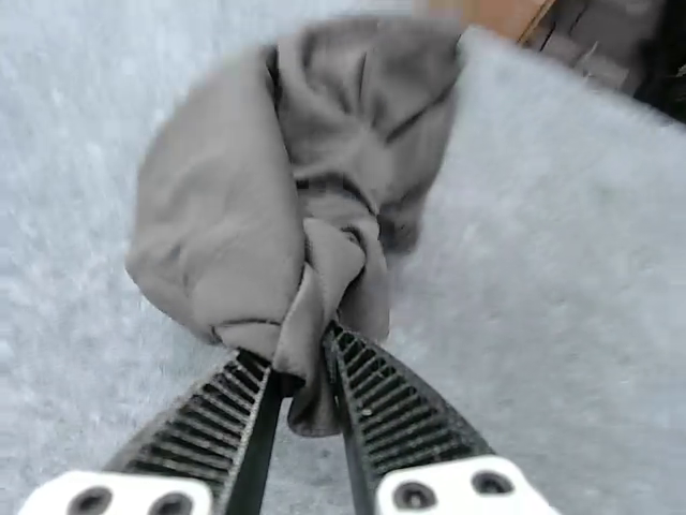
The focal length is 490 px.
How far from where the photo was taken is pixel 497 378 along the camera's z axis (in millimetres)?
278

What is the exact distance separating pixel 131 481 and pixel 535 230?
0.27 m

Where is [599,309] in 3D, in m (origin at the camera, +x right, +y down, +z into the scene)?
(0.156, 0.032, 0.284)

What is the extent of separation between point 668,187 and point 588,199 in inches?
2.01

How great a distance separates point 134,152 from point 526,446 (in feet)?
0.93

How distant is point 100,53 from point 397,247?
22.4cm

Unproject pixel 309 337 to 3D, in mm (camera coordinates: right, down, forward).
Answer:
(-5, 21, 124)

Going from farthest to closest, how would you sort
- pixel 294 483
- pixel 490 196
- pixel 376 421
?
1. pixel 490 196
2. pixel 294 483
3. pixel 376 421

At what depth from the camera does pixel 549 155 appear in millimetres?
303

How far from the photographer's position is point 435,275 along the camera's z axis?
0.29m

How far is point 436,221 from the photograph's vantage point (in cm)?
29.7

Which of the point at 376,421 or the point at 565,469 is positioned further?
the point at 565,469

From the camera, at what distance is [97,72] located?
309mm

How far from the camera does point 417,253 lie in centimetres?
29.1

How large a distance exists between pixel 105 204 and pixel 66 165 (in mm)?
34

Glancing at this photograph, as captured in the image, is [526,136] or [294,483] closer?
[294,483]

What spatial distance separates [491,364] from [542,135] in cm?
14.5

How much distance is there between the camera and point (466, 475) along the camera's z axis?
2.93 inches

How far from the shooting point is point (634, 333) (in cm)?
28.2

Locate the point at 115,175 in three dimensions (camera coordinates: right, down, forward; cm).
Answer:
(-13.0, -4.7, 29.6)

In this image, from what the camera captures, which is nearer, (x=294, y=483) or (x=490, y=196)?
(x=294, y=483)

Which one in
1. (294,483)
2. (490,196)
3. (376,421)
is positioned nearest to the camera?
(376,421)

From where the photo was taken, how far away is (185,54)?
31.3 centimetres
